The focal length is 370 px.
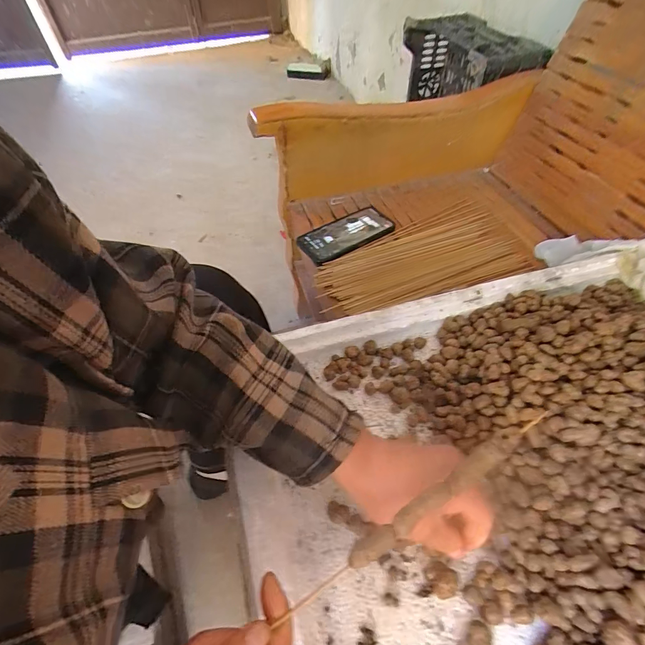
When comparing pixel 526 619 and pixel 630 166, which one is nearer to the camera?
pixel 526 619

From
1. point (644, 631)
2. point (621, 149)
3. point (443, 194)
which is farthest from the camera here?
point (443, 194)

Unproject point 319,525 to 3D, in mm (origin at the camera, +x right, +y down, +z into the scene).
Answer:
(-3, 182, 334)

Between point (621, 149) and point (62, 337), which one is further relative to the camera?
point (621, 149)

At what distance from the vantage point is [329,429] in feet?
0.861

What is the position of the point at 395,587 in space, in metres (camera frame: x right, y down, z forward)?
(0.059, 0.216, 0.302)

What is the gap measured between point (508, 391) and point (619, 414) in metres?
0.091

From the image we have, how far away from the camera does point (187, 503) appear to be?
0.699 m

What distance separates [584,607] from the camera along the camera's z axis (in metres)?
0.272

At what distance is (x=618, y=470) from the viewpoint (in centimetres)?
32.5

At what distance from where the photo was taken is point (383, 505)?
25.2 cm

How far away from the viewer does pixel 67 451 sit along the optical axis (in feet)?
0.529

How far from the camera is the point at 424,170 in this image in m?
0.742

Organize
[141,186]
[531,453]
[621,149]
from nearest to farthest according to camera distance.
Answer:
[531,453] → [621,149] → [141,186]

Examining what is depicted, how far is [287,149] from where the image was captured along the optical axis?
0.644 metres

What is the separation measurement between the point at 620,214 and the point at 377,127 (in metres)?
0.410

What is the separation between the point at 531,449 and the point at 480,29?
3.058 feet

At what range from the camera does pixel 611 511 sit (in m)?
0.305

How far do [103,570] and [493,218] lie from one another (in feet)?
2.347

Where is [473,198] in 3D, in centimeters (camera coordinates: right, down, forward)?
(28.8, -23.7, 71.2)

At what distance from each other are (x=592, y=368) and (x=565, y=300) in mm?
98

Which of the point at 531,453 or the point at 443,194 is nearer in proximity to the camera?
the point at 531,453

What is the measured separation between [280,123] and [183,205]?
0.938 meters
